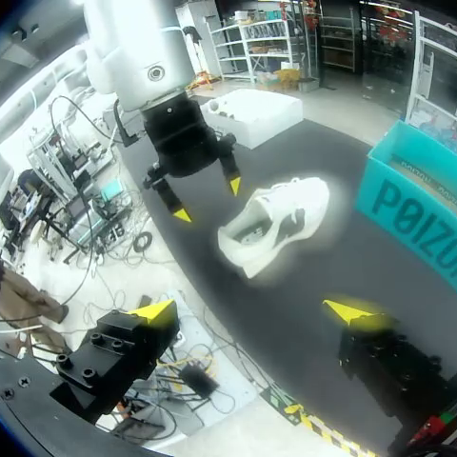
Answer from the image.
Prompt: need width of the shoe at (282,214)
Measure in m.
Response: 0.119 m.

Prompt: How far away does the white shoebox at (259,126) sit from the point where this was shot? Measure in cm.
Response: 60.3 cm.

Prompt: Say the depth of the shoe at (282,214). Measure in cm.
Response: 35.7 cm.

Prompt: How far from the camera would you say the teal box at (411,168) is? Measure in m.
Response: 0.464 m.

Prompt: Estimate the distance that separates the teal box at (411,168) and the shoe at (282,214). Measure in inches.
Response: 19.5 in.

